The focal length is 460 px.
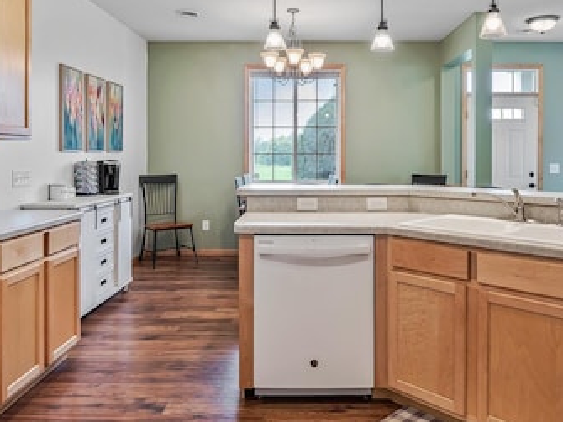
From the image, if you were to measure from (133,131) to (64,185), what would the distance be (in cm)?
179

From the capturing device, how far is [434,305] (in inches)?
82.9

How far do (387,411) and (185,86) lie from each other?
479 cm

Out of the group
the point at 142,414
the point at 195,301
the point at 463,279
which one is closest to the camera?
the point at 463,279

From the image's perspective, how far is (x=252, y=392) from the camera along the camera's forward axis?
2525 mm

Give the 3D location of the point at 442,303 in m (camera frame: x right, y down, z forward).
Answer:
(0.74, 0.41, 2.07)

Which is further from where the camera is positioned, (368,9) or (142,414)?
(368,9)

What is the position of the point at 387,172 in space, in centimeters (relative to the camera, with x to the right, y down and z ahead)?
(142, -52, 596)

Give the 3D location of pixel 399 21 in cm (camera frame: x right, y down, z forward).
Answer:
(130, -209, 476)

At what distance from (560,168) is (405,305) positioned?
462cm

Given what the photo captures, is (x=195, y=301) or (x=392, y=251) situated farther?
(x=195, y=301)

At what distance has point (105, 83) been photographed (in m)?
4.75

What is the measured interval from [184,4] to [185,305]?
2774mm

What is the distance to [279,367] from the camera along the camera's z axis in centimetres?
244

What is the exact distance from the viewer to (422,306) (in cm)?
215

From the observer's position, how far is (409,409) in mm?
2326

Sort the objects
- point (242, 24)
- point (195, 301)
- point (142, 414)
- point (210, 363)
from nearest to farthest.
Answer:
point (142, 414) < point (210, 363) < point (195, 301) < point (242, 24)

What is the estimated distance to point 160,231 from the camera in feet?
19.0

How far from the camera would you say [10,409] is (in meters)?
2.53

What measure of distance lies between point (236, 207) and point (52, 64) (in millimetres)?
2813

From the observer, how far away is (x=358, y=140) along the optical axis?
5.92 meters

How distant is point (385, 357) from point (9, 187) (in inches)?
108

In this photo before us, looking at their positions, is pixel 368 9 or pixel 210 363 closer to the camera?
pixel 210 363
